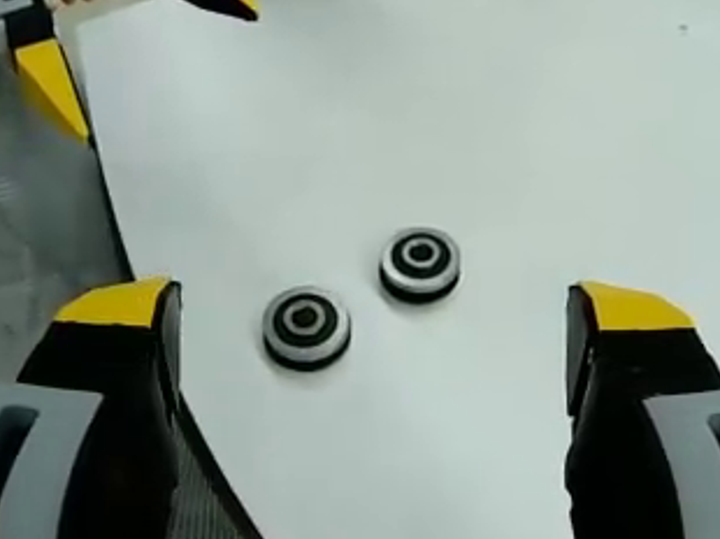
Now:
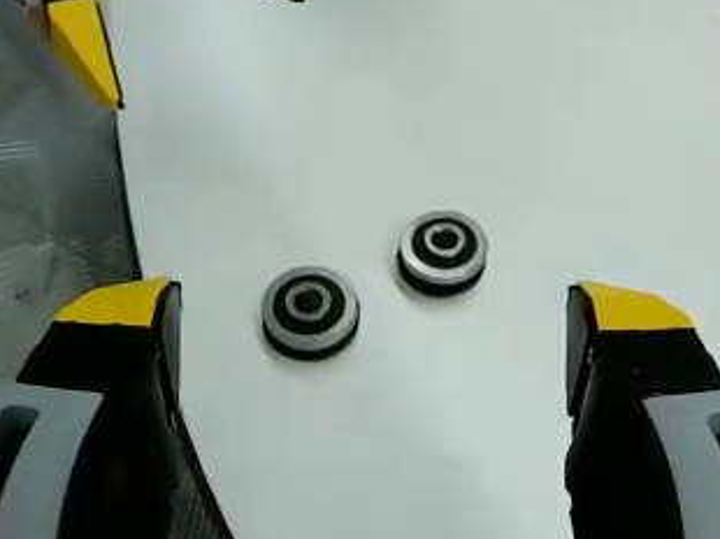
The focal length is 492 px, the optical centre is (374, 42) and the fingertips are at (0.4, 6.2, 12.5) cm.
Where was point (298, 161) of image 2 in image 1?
[275, 186]
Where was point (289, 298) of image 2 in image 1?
[287, 315]
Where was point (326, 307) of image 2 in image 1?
[320, 322]
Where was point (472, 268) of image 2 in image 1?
[448, 277]
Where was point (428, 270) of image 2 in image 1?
[408, 281]
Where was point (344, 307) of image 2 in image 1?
[337, 321]
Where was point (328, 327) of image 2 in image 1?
[324, 340]
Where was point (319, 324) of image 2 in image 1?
[315, 337]
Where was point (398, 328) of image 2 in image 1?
[384, 336]
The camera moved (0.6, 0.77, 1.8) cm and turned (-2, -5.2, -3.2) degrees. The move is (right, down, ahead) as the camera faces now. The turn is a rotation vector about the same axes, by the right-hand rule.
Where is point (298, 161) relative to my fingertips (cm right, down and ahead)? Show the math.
Match in image 1: (275, 186)
Lens distortion: too large to triangulate
Estimated depth ≈ 28.9 cm
Right of the camera ≈ -4.6 cm
Down from the camera ≈ 7.2 cm
Offset = (right, down, depth) − fingertips = (-4.6, 7.2, 28.9) − (0.4, 6.2, 12.5) = (-5.0, 1.0, 16.4) cm
Between the fingers? no
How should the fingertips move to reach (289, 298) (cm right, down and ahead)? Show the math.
Match in image 1: (287, 315)
Lens distortion: too large to triangulate
Estimated depth ≈ 18.8 cm
Right of the camera ≈ -3.7 cm
Down from the camera ≈ 11.0 cm
Offset = (right, down, depth) − fingertips = (-3.7, 11.0, 18.8) − (0.4, 6.2, 12.5) = (-4.1, 4.8, 6.3) cm
Between the fingers? no
